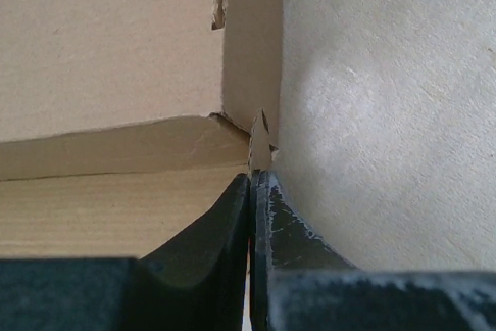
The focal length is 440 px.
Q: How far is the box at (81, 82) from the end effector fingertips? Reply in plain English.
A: 7.4cm from the fingertips.
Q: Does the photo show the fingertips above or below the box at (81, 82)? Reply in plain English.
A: In the photo, the fingertips are below the box at (81, 82).
